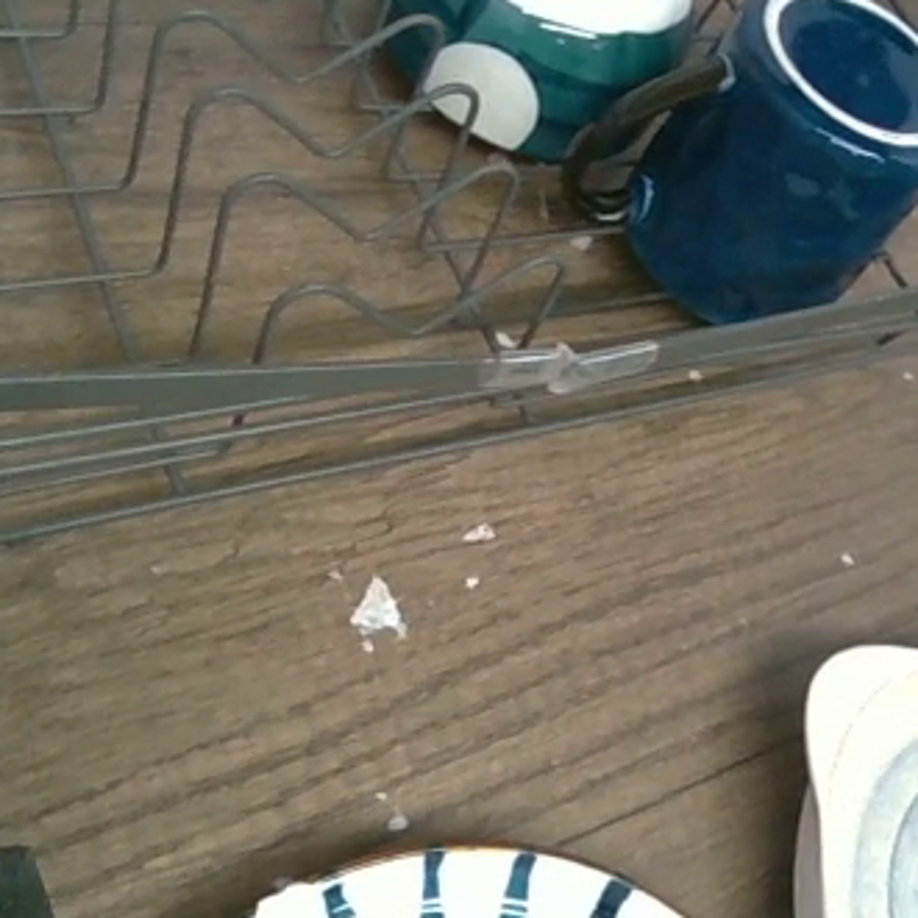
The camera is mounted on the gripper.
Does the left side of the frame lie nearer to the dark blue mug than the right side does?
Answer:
no
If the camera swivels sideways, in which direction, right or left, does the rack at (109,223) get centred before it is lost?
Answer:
left
